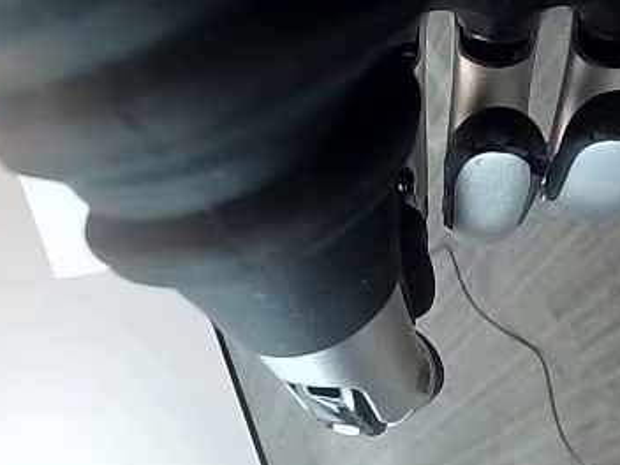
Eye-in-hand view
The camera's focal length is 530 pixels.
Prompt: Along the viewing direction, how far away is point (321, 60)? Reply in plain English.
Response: Its depth is about 0.053m.

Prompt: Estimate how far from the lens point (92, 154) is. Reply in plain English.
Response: 0.058m from the camera.

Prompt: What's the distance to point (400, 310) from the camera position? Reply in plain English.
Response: The camera is 0.087m from point (400, 310).

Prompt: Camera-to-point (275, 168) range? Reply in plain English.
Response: Roughly 0.061m from the viewpoint.

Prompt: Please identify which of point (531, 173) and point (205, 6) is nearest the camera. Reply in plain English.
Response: That's point (205, 6).

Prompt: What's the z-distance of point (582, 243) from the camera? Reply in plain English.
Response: 0.823m from the camera.

